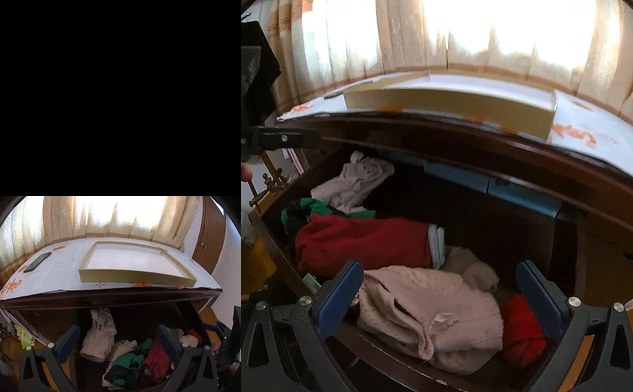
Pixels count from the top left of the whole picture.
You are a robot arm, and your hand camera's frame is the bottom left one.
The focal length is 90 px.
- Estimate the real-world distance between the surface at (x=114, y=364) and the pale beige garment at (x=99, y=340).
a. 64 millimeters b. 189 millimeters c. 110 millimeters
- a
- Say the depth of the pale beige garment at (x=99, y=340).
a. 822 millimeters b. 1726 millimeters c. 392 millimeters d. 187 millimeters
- d
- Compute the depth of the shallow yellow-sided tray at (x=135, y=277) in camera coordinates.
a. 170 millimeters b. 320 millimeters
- a
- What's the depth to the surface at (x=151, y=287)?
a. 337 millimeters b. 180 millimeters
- b
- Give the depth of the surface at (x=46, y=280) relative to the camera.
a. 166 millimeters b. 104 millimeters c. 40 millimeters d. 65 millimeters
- a
